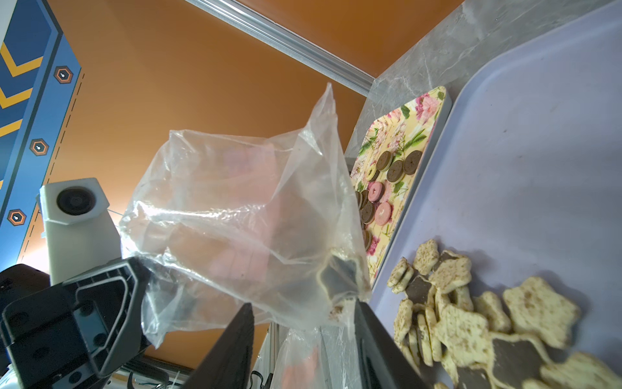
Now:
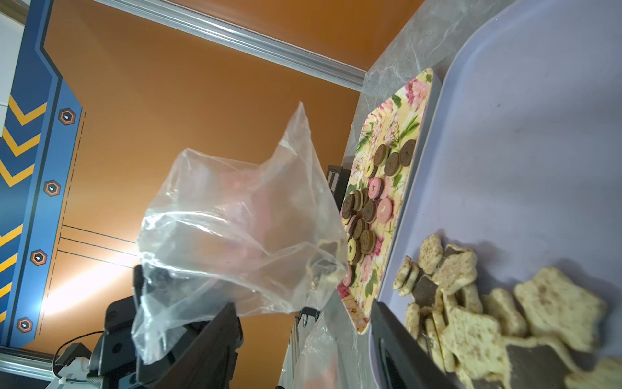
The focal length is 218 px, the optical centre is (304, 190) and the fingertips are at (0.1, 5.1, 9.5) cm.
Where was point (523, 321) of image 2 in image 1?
[508, 320]
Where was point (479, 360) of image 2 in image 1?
[466, 351]
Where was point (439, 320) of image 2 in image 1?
[431, 315]
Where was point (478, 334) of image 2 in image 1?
[468, 329]
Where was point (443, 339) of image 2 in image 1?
[436, 331]
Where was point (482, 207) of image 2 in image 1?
[480, 220]
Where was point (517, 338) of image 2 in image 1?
[503, 334]
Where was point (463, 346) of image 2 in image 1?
[453, 338]
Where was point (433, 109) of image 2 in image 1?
[443, 125]
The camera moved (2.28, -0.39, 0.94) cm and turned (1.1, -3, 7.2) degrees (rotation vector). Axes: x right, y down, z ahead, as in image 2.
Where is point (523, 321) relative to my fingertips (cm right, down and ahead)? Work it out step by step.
In image 1: (508, 320)
Lens distortion: small
Corrected for the turn = (508, 320) rotated by (-1.1, 3, -7.2) degrees = (549, 304)
Parallax in x = 549 - 523 = 26 px
Pixels from centre = 549 - 304 = 245 px
Depth = (focal length * move right - pixels from centre * move ahead) / parallax = (218 * 2.28 - 245 * 0.94) / 26 = (497.04 - 230.3) / 26 = 266.74 / 26 = 10.3 cm
Right of the camera: about 10.4 cm
Down from the camera: about 5.8 cm
Offset = (right, down, depth) - fingertips = (10.4, 5.8, 10.3) - (0.1, 5.1, 9.5) = (10.3, 0.7, 0.8) cm
Would the fingertips close on that exact spot? no
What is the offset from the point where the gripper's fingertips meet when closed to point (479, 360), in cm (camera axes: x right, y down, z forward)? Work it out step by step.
In image 1: (466, 351)
Lens distortion: small
Corrected for the turn = (466, 351) rotated by (-1.1, 3, -7.2) degrees = (508, 341)
Parallax in x = 508 - 479 = 29 px
Pixels from centre = 508 - 304 = 204 px
Depth = (focal length * move right - pixels from centre * move ahead) / parallax = (218 * 2.28 - 204 * 0.94) / 29 = (497.04 - 191.76) / 29 = 305.28 / 29 = 10.5 cm
Right of the camera: about 8.5 cm
Down from the camera: about 7.7 cm
Offset = (right, down, depth) - fingertips = (8.5, 7.7, 10.5) - (0.1, 5.1, 9.5) = (8.4, 2.6, 1.0) cm
Would the fingertips close on that exact spot? no
